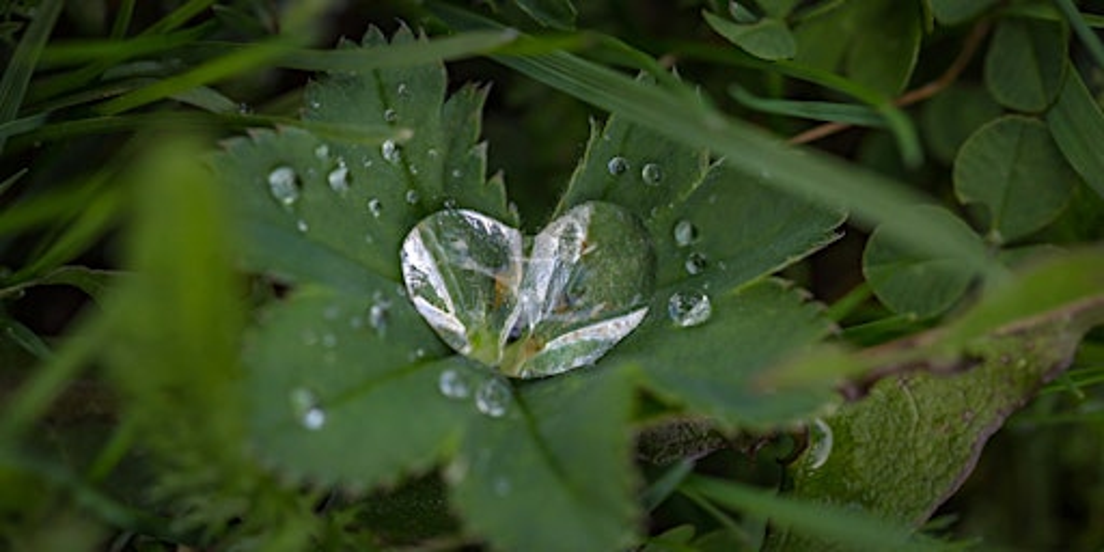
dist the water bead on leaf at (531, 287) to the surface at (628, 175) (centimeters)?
1.0 centimeters
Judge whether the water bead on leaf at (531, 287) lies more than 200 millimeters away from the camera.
no
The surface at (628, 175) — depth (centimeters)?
That's 12.3 centimeters.
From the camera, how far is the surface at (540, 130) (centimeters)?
I'd say 15.6 centimeters.
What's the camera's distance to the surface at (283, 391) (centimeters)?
Roughly 10.0 centimeters from the viewpoint.
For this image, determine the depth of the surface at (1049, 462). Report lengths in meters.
Maybe 0.152 meters.
